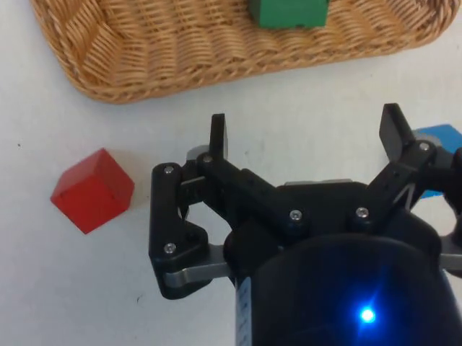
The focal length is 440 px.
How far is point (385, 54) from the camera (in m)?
0.335
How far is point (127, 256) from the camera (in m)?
0.488
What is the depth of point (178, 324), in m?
0.547
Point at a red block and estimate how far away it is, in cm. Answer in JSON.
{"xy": [92, 190], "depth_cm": 38.7}
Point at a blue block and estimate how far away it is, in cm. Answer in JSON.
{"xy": [449, 137], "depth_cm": 41.4}
